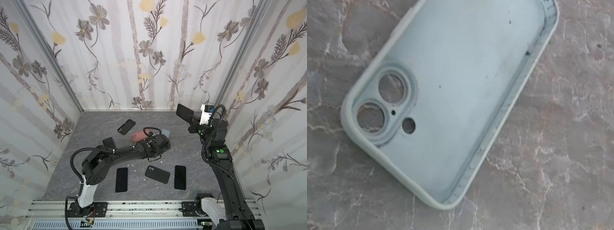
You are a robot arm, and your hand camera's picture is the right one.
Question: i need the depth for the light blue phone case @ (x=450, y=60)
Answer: 18.2 cm

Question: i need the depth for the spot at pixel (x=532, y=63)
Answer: 21.5 cm

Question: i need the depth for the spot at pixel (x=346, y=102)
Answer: 14.1 cm

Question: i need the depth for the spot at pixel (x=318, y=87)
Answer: 14.0 cm

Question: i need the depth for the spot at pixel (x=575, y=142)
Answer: 23.6 cm

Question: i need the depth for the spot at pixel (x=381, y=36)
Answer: 16.1 cm

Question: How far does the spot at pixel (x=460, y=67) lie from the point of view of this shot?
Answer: 18.5 cm

